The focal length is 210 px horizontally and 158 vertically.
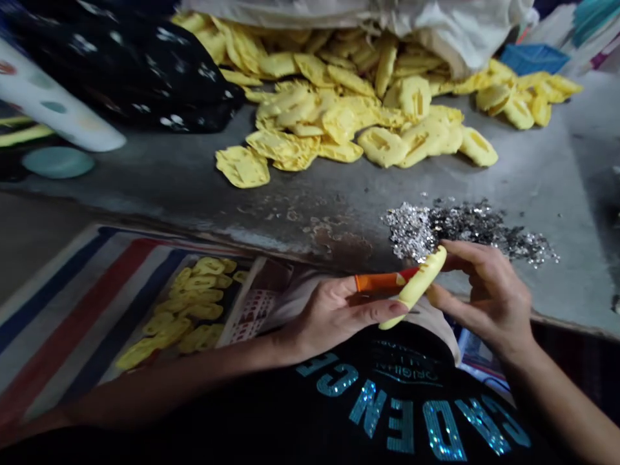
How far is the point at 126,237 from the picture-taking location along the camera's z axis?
2.761ft

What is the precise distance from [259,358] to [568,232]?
20.62 inches

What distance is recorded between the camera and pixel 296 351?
191 mm

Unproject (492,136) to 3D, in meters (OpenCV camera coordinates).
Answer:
(0.432, -0.311, 0.402)

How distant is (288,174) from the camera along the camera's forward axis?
0.387 metres

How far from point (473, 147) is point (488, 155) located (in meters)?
0.039

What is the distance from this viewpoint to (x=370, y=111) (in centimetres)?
42.5

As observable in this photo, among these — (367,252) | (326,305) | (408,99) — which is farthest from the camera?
(408,99)

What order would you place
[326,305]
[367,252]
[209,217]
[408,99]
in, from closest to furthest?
1. [326,305]
2. [367,252]
3. [209,217]
4. [408,99]

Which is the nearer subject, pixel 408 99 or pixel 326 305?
pixel 326 305

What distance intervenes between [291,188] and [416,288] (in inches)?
11.46

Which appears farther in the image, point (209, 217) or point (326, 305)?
point (209, 217)

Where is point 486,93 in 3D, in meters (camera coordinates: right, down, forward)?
(0.444, -0.474, 0.429)

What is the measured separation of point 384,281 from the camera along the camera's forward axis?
19.0cm

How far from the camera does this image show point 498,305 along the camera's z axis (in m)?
0.139

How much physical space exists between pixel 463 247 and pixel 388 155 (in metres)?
0.282

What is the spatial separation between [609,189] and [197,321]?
4.524 feet

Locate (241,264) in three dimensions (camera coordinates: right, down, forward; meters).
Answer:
(-0.280, 0.184, 1.028)

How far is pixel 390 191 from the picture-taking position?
348 millimetres

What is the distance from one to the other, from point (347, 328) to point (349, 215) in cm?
21.7

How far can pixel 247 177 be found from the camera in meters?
0.381

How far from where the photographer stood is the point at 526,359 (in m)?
0.141
